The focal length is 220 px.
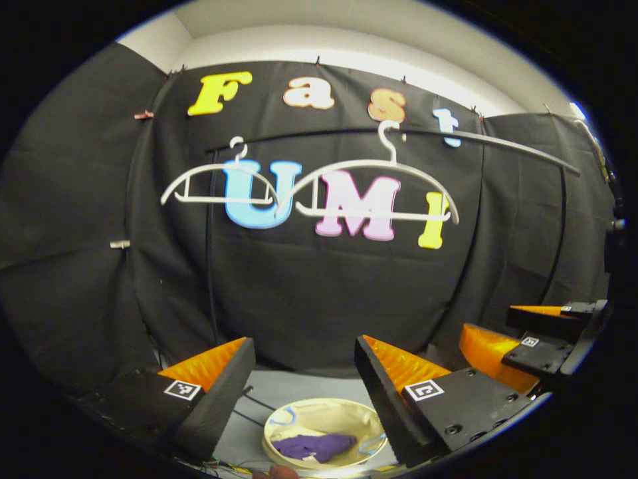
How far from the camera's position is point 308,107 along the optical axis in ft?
2.536

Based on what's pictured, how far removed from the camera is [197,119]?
2.257 ft

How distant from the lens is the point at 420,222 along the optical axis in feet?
2.931

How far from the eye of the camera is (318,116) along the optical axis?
789 millimetres

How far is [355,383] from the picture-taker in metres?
0.949

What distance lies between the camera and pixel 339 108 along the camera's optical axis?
31.26 inches

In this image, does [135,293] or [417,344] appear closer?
[135,293]

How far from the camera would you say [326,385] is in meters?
0.928

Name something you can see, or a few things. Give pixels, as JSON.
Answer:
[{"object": "laundry hamper", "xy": [279, 416]}, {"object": "purple garment", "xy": [316, 446]}, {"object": "rail", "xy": [345, 133]}]

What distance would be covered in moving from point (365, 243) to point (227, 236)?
57.4 centimetres

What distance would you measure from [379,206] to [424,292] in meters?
0.555

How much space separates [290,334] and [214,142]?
1046 millimetres

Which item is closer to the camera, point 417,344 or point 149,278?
point 149,278

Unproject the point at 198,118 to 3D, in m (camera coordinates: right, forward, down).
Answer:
(-0.524, 0.687, -0.625)

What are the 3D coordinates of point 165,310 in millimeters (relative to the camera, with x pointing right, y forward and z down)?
(-794, 839, 421)

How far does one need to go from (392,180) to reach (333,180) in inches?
10.64

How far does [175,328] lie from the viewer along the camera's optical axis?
85.8cm
